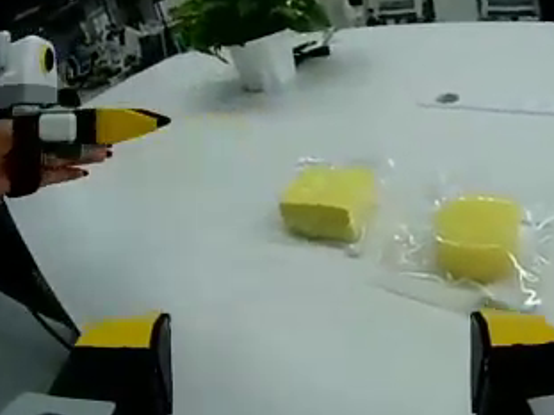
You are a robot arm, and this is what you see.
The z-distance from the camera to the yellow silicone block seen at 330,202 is 14.8 in.
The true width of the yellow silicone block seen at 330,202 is 3.9 in.
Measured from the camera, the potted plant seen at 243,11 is 28.9 in away.
